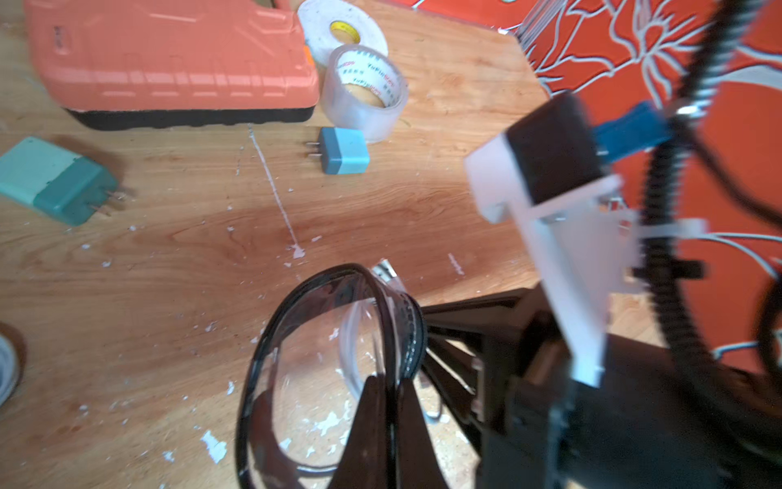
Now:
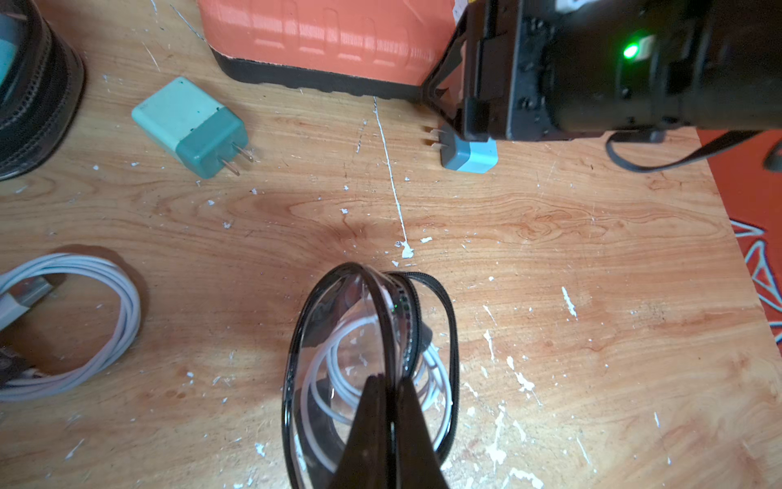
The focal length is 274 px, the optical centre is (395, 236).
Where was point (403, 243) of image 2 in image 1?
[294, 246]
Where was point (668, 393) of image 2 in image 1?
hidden
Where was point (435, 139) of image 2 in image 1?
[313, 151]
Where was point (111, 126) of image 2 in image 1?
out of view
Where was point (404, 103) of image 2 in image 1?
[278, 125]
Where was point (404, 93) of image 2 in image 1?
[274, 116]
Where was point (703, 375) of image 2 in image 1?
hidden
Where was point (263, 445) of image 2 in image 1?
[172, 451]
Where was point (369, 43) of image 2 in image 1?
[220, 80]
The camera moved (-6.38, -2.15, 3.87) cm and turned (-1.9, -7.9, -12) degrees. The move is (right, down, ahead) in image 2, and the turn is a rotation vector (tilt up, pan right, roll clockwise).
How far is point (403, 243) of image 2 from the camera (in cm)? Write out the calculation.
Same point in image 1: (294, 246)
Lens distortion: small
Without the rotation = (294, 246) rotated by (1.9, 7.9, 12) degrees = (336, 220)
Parallax in x = 336 - 403 = -67 px
Pixels from centre = 336 - 395 = -59 px
Depth = (focal length * move right - pixels from centre * move ahead) / parallax = (274 * (-6.38) - (-59) * 3.87) / (-67) = (-1748.12 - (-228.33)) / (-67) = -1519.79 / (-67) = 22.7 cm
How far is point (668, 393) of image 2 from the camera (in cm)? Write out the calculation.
Same point in image 1: hidden, so can't triangulate
Estimated depth: about 28.4 cm
